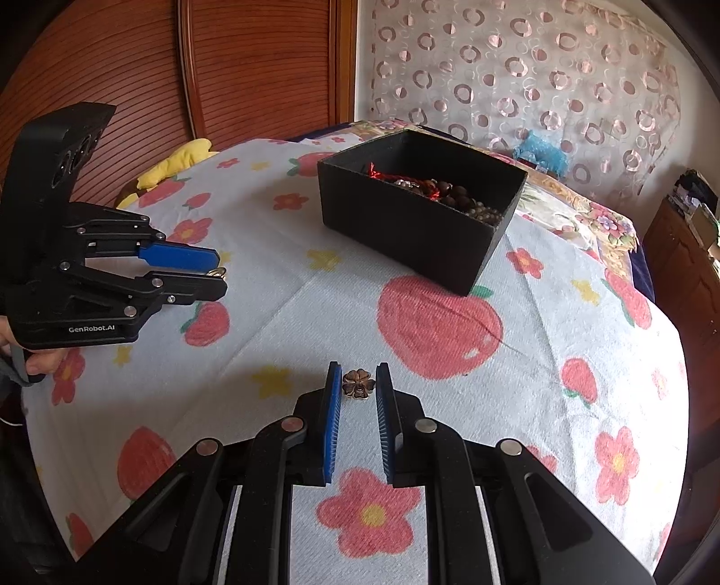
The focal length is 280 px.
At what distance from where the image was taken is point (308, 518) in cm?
9.3

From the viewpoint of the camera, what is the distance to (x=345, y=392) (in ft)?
0.42

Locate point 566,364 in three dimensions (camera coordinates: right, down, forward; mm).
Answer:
(133, 39, 138)

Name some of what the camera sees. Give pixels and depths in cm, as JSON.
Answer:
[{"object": "bronze flower-shaped charm", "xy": [358, 383], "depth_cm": 12.6}, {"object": "soft strawberry-print bedspread", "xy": [450, 324], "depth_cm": 15.9}]

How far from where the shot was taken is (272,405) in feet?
0.42

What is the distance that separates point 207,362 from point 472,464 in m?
0.14

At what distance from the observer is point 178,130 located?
621 mm

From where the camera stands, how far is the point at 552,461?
102 millimetres

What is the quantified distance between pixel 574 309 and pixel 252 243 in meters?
0.26

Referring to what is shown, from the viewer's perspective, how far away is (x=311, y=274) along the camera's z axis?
18.4 cm

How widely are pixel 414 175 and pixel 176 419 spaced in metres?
0.28

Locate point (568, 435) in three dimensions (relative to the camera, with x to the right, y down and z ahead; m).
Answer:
(0.118, 0.075, 0.110)

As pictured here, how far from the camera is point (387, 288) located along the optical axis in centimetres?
17.6

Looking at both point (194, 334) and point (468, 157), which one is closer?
point (194, 334)

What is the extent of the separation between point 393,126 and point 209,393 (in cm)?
140.8

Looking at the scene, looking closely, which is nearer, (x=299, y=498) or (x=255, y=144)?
(x=299, y=498)

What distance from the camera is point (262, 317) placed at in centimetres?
16.1

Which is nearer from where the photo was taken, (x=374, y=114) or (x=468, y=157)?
(x=468, y=157)
